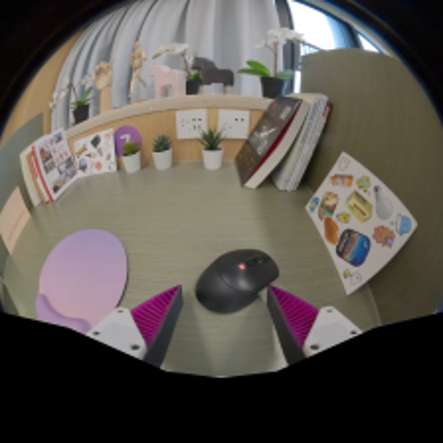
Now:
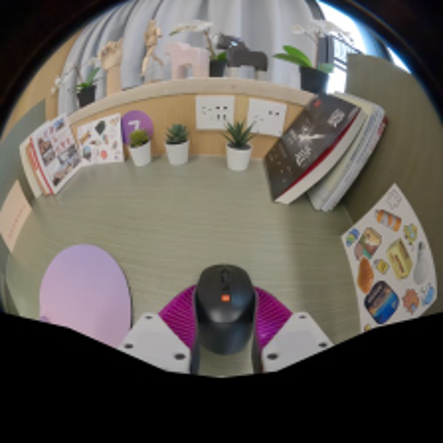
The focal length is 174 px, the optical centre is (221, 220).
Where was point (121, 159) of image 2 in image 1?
[114, 169]
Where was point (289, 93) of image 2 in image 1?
[251, 102]
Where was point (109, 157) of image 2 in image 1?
[103, 167]
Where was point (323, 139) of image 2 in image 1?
[276, 130]
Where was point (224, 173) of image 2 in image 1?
[202, 172]
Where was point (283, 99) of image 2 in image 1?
[246, 107]
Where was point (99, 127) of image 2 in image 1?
[95, 141]
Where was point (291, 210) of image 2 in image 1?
[259, 193]
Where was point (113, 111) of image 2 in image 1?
[107, 127]
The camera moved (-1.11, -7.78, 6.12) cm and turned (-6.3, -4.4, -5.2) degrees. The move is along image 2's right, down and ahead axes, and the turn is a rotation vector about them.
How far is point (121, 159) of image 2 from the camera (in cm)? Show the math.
In image 1: (114, 169)
Lens distortion: too large to triangulate
Depth by eye ~ 42.8 cm
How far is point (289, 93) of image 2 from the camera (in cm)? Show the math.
In image 1: (251, 102)
Lens distortion: too large to triangulate
Depth by eye ~ 29.2 cm
